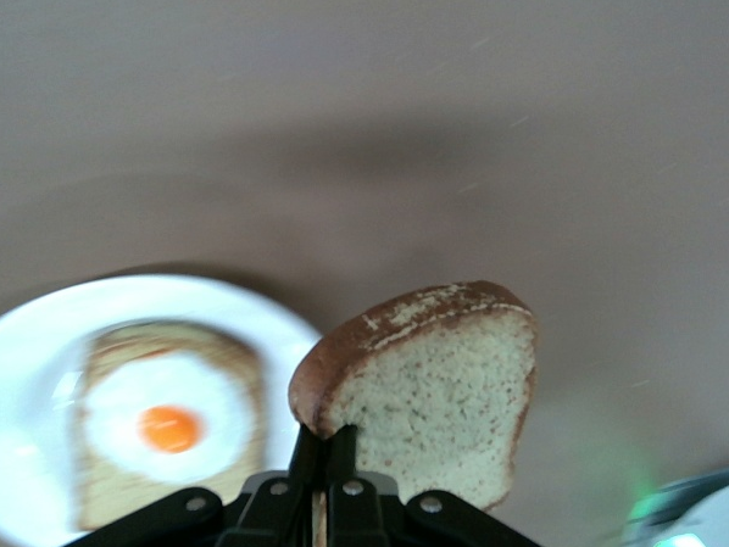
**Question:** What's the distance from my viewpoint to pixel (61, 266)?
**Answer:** Depth: 25.3 centimeters.

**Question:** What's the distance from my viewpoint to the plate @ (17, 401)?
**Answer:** Depth: 25.1 centimeters.

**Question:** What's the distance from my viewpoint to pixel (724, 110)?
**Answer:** Depth: 30.5 centimeters.

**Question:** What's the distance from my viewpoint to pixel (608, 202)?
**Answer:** Depth: 31.6 centimeters.

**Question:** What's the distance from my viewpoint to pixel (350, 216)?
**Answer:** Depth: 27.9 centimeters.

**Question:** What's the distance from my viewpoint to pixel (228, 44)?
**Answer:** Depth: 22.8 centimeters.

